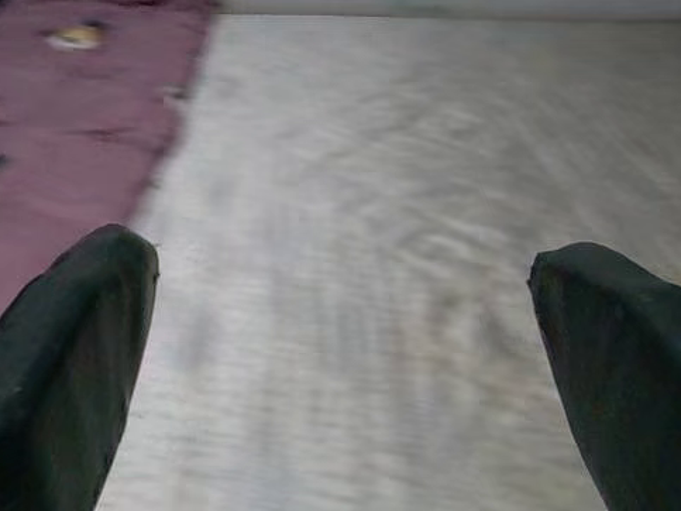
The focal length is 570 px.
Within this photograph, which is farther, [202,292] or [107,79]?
[107,79]

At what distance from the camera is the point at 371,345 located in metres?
0.582

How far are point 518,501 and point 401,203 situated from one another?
399mm

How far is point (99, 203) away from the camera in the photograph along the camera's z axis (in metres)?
0.685

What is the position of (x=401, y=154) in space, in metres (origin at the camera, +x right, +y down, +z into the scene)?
(0.088, -0.151, 0.866)

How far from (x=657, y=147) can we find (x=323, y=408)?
2.373ft

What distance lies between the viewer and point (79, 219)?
65.7 centimetres

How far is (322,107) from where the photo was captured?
3.162 ft

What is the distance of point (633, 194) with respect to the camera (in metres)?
0.827

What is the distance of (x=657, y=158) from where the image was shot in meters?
0.906

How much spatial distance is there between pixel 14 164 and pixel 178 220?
251mm

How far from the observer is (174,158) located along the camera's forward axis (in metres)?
0.818

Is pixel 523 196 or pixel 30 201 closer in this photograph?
pixel 30 201

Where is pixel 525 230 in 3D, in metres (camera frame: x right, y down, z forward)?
(0.230, -0.031, 0.742)

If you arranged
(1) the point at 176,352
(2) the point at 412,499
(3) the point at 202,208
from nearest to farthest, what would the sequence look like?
(2) the point at 412,499 → (1) the point at 176,352 → (3) the point at 202,208

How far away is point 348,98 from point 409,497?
707mm

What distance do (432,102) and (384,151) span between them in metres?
0.202

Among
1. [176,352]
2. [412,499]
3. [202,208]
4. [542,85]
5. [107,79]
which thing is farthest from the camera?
[542,85]

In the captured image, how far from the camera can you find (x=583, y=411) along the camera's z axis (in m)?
0.093

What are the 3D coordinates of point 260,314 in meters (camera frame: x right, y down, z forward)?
(-0.085, 0.061, 0.602)

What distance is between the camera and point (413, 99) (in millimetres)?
1007

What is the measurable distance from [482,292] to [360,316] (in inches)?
5.67
